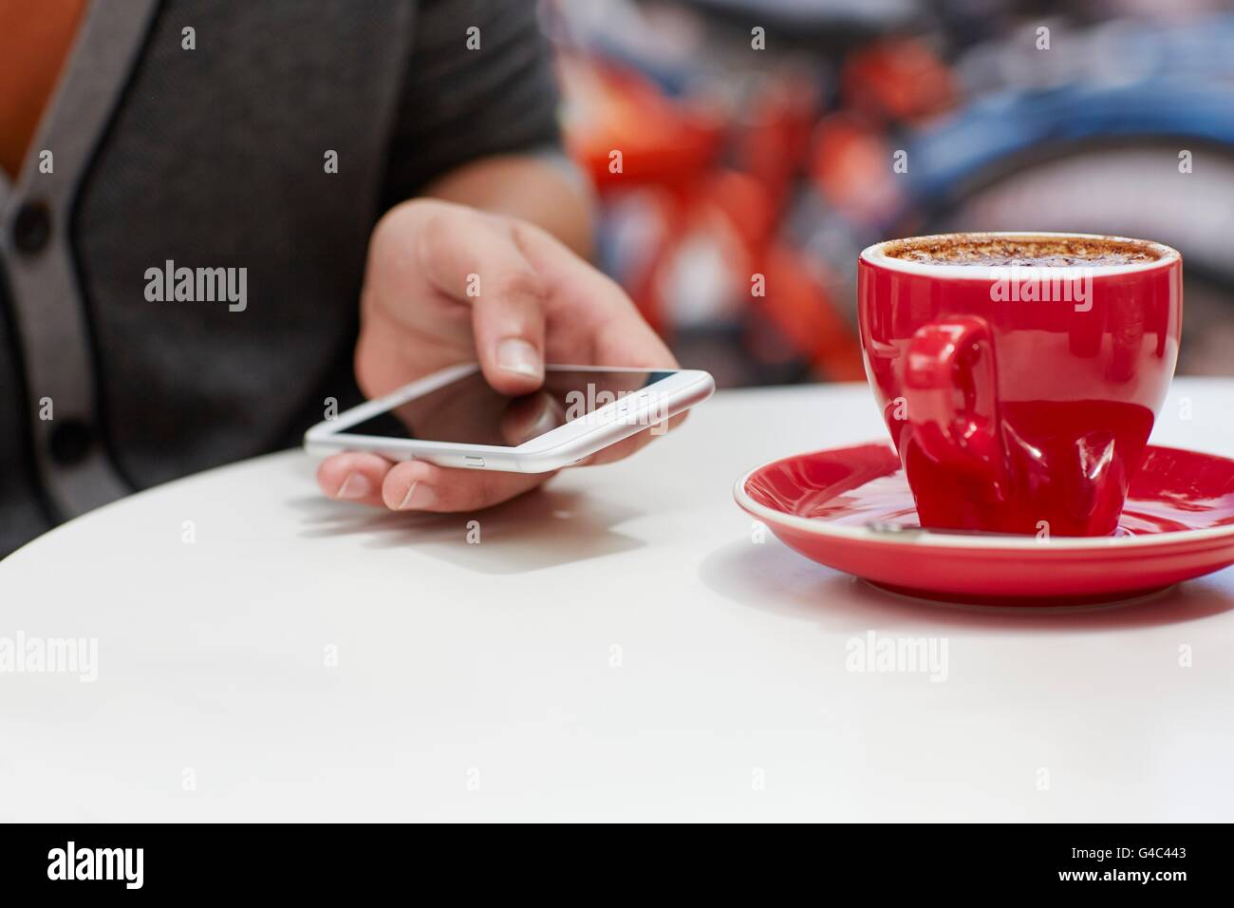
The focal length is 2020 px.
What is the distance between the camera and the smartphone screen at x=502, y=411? Seen from the camera, the smartphone screen at x=502, y=411 lies at a depth of 58.8 centimetres.
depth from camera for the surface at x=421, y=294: As far as I can tell, the surface at x=421, y=294 is 67.8 centimetres from the camera.
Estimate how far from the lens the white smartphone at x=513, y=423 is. The white smartphone at x=513, y=423 sits 57.4 centimetres from the camera.
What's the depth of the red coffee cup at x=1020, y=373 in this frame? The distance from the camera to the red coffee cup at x=1020, y=373 is 49.3 centimetres.
